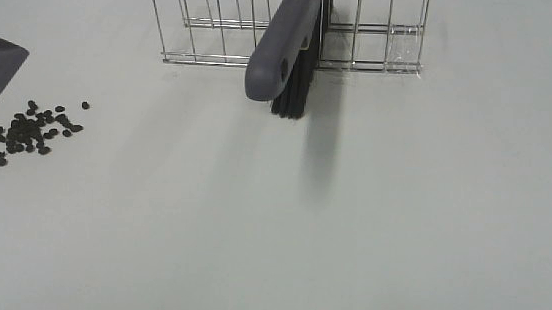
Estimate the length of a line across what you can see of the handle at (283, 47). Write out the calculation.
Real span: about 2.9 cm
Edge pixels: (263, 36), (296, 55)
Span in pixels = sqrt((296 - 263)^2 + (55 - 36)^2) = 38 px
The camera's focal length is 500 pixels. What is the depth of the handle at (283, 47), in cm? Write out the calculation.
Depth = focal length * real span / span in pixels = 500 * 2.9 / 38 = 38.2 cm
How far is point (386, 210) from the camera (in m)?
0.440
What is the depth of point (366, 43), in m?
0.603
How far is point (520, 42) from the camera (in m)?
0.586
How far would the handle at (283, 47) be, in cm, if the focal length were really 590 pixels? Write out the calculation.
Depth = focal length * real span / span in pixels = 590 * 2.9 / 38 = 45.0 cm
